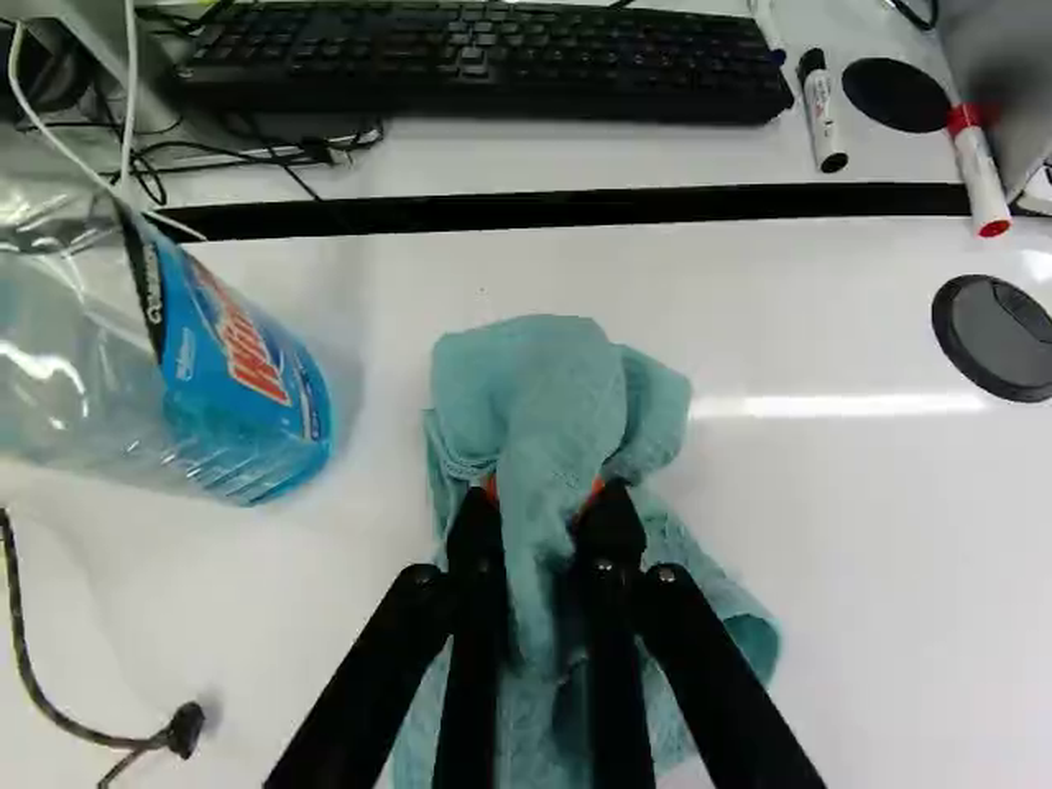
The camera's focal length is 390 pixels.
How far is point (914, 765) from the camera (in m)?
0.166
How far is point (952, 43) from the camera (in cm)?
30.8
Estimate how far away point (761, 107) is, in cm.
27.0
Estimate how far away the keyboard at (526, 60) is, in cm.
27.8
